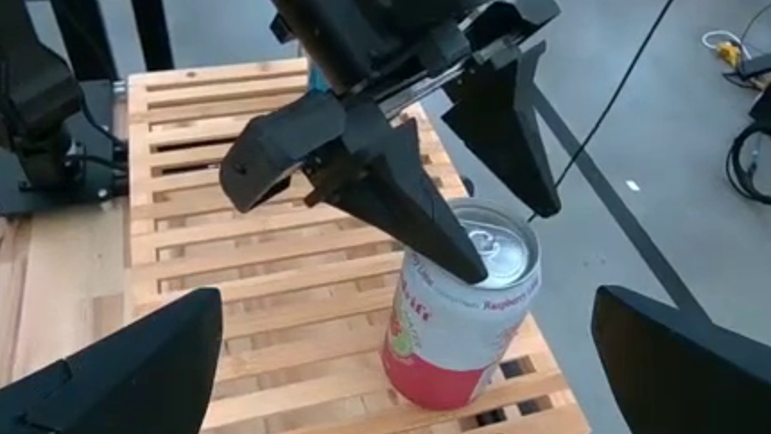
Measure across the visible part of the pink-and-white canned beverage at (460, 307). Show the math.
Real size: about 6.2 cm
Edge pixels: (400, 277), (514, 334)
Size in pixels = sqrt((514 - 400)^2 + (334 - 277)^2) = 127 px
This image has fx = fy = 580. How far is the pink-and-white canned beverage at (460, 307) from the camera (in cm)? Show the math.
Depth = focal length * real size / size in pixels = 580 * 6.2 / 127 = 28.3 cm
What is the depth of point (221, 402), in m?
0.331
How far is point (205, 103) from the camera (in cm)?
51.4
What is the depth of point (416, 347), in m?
0.303
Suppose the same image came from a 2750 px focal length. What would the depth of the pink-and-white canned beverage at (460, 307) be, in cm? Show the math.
Depth = focal length * real size / size in pixels = 2750 * 6.2 / 127 = 134.3 cm
